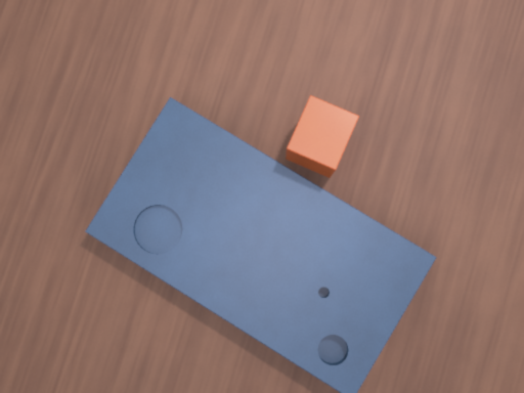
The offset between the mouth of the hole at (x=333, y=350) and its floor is 8 mm.
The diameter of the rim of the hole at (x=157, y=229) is 34 mm.
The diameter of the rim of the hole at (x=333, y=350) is 20 mm.
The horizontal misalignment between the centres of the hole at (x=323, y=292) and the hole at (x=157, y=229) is 120 mm.
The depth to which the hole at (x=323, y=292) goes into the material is 8 mm.
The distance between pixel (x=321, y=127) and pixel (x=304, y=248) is 81 mm.
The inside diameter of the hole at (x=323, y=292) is 7 mm.
